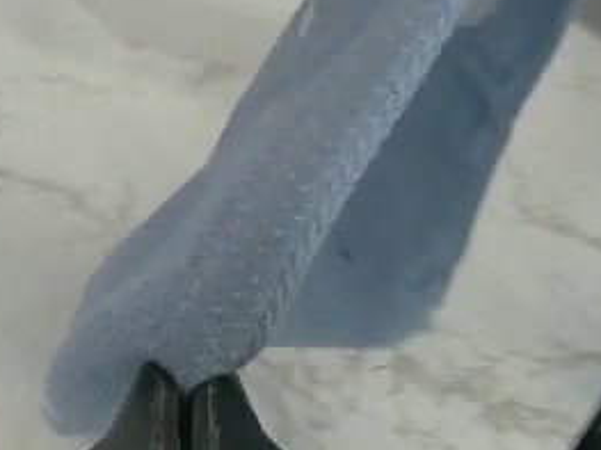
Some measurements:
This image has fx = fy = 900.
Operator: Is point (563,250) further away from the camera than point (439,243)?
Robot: Yes
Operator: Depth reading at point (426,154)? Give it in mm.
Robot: ~265 millimeters
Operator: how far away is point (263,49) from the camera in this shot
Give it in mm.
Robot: ~680 millimeters
